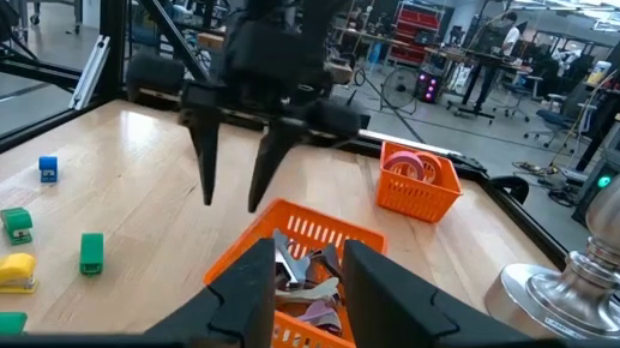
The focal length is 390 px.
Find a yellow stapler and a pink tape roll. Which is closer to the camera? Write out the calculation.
Yellow stapler: pixel (5, 274), depth ≈ 27.0 cm
Pink tape roll: pixel (402, 162), depth ≈ 58.6 cm
Depths: 27.0 < 58.6
Answer: yellow stapler
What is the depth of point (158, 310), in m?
0.29
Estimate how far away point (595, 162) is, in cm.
362.0
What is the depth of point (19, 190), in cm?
40.0
